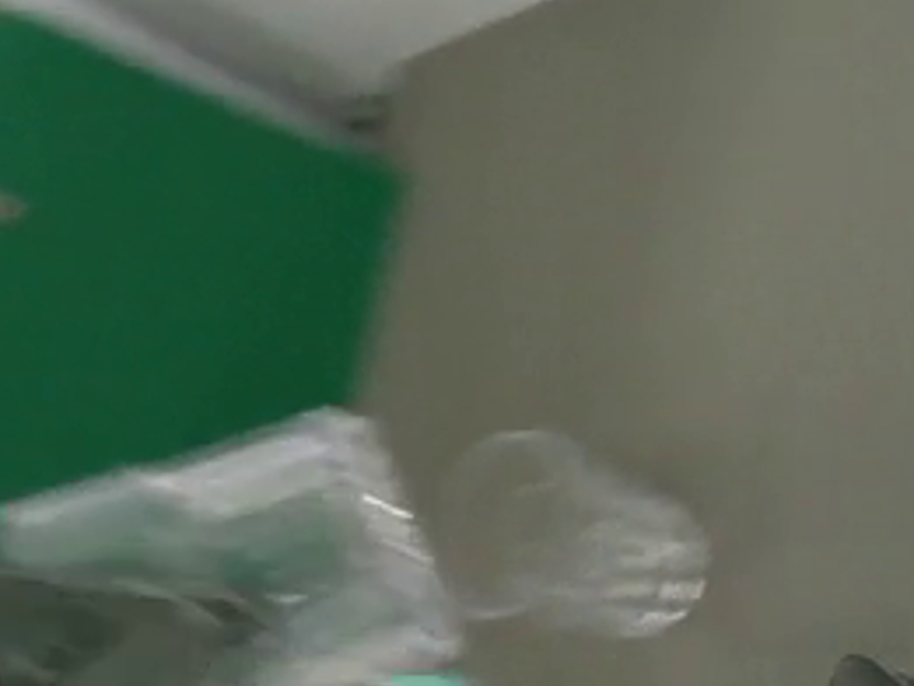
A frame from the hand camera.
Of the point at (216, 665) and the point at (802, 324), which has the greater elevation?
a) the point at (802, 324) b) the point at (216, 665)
b
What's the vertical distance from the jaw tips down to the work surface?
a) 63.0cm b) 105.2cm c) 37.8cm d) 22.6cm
c
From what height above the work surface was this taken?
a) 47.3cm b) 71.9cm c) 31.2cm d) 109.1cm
a
